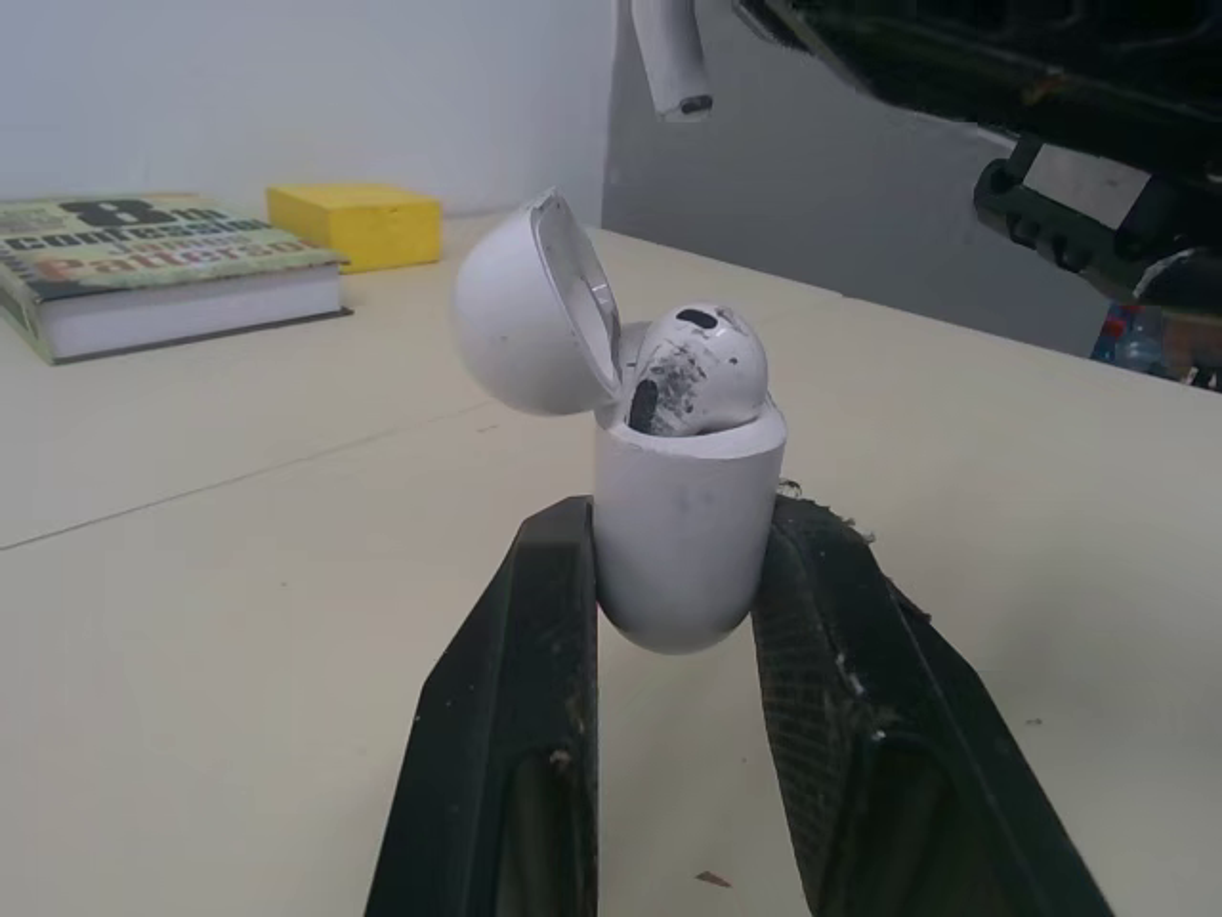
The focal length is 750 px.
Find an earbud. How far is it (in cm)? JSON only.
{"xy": [701, 362], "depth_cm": 7.5}
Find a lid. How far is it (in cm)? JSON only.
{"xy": [531, 316], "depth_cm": 7.3}
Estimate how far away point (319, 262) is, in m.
0.47
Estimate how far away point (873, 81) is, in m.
0.08
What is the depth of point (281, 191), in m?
0.61
